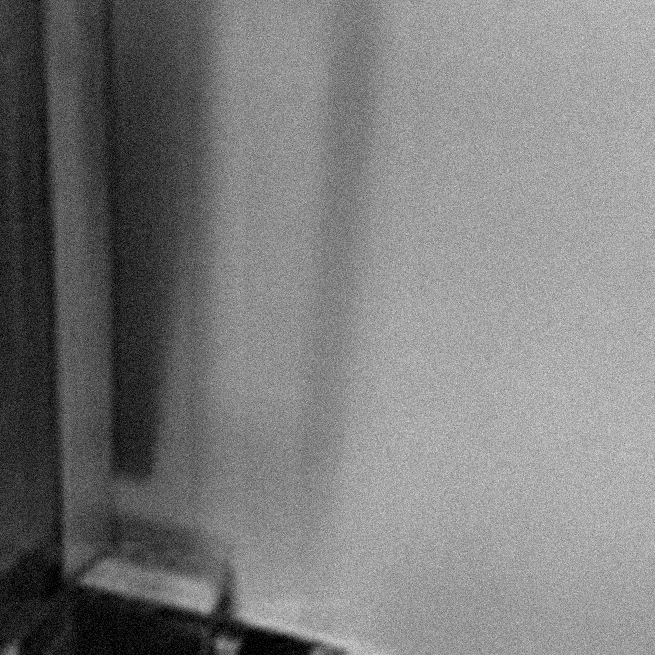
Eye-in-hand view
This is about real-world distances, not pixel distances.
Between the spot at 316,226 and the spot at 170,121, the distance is 2 inches.
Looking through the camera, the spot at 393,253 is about 13 inches away.
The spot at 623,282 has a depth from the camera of 13 inches.
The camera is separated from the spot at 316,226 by 14 inches.
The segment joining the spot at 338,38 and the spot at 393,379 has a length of 4 inches.
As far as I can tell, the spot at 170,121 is 14 inches from the camera.
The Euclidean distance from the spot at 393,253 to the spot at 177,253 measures 3 inches.
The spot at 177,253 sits 14 inches from the camera.
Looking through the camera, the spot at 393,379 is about 14 inches away.
